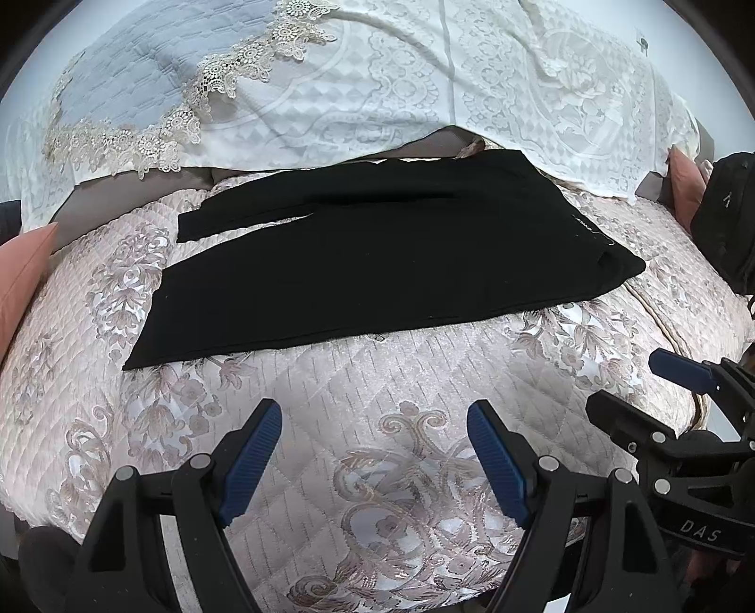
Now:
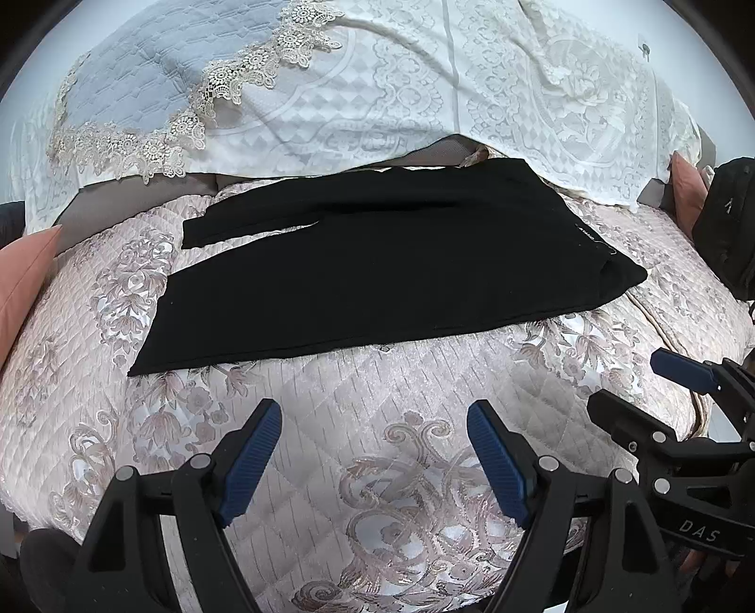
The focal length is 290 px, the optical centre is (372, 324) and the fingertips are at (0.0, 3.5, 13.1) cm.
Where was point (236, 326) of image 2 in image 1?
[230, 318]
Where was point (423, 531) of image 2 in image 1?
[419, 524]
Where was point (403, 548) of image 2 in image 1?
[399, 542]
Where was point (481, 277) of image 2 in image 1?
[477, 267]
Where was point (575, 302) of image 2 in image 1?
[572, 293]
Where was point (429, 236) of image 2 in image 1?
[424, 226]
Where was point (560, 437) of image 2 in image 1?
[558, 428]
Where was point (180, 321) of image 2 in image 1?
[176, 315]
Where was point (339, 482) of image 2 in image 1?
[334, 474]
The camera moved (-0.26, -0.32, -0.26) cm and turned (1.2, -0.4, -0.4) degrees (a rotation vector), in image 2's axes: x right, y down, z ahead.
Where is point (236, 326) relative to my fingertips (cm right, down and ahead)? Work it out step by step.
In image 1: (230, 318)
Lens distortion: small
With the camera's turn undone = (230, 318) rotated by (-1.2, 0.4, 0.4) degrees = (233, 323)
Parallax in x = 233 − 236 = -3 px, too small to triangulate
Estimated depth ≈ 22.7 cm
Right of the camera ≈ -11.5 cm
Down from the camera ≈ 0.2 cm
Offset = (right, down, depth) − fingertips = (-11.5, 0.2, 22.7) − (0.0, 3.5, 13.1) = (-11.5, -3.3, 9.6) cm
Between the fingers? no
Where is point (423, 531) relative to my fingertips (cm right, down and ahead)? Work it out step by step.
In image 1: (419, 524)
Lens distortion: too large to triangulate
Estimated depth ≈ 13.0 cm
Right of the camera ≈ 2.8 cm
Down from the camera ≈ 11.6 cm
Offset = (right, down, depth) − fingertips = (2.8, 11.6, 13.0) − (0.0, 3.5, 13.1) = (2.8, 8.1, -0.1) cm
Between the fingers? no
